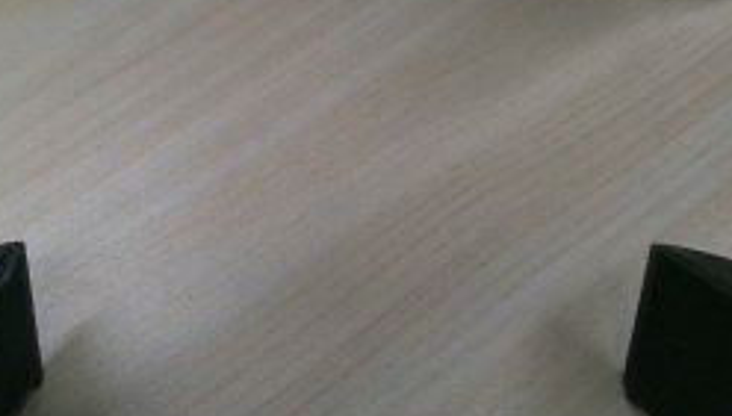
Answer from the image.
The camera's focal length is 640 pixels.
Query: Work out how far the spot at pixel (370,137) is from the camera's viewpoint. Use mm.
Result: 121
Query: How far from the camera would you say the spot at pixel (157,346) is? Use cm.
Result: 9.6
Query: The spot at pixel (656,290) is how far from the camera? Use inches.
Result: 3.3
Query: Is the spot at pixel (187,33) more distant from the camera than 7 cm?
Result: Yes.
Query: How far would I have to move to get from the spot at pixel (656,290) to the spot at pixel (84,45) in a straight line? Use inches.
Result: 4.3
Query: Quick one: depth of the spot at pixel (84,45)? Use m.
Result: 0.124
